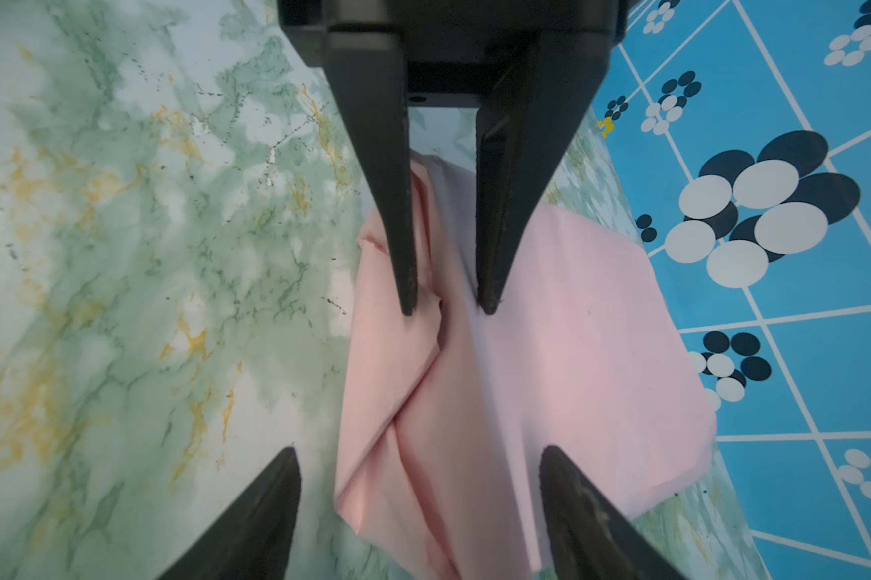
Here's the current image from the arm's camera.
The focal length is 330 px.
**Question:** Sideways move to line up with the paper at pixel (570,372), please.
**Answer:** right 6.9 cm

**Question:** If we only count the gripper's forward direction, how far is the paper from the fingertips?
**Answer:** approx. 5.3 cm

